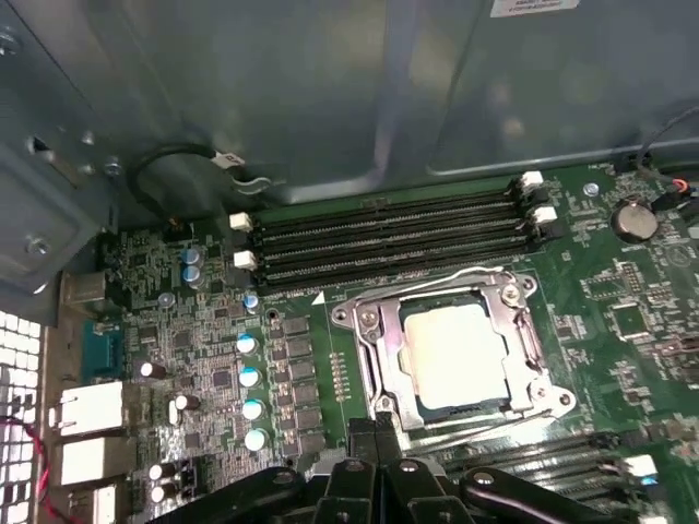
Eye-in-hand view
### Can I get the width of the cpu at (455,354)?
1.8 in

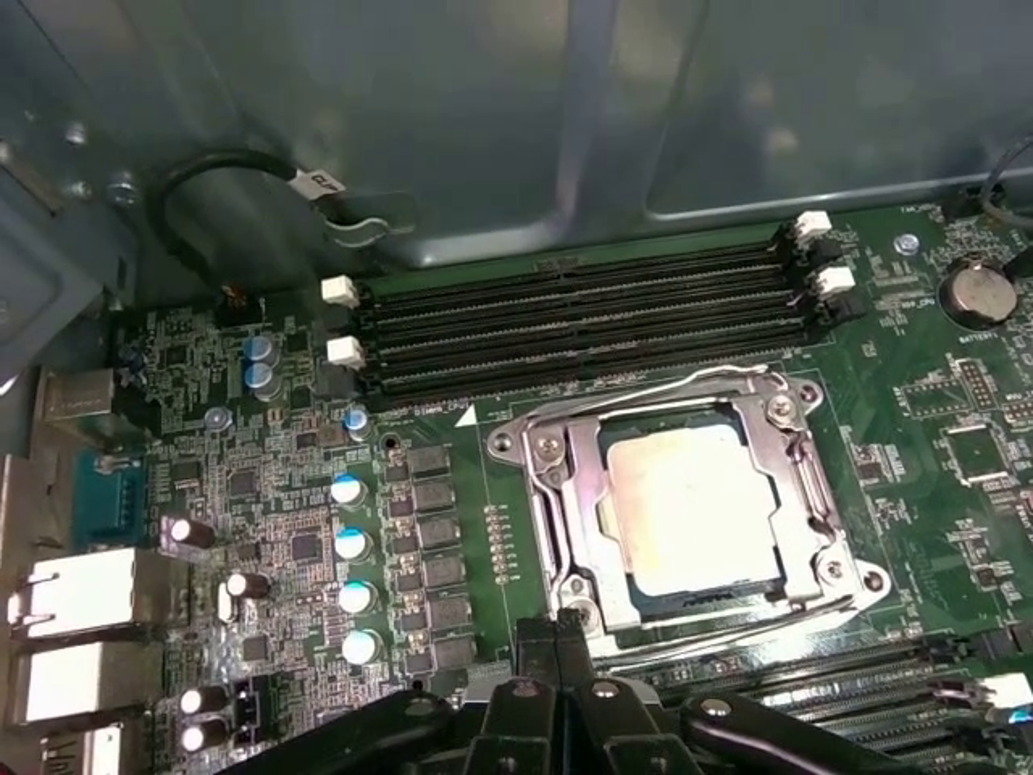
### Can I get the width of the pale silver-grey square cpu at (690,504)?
1.7 in

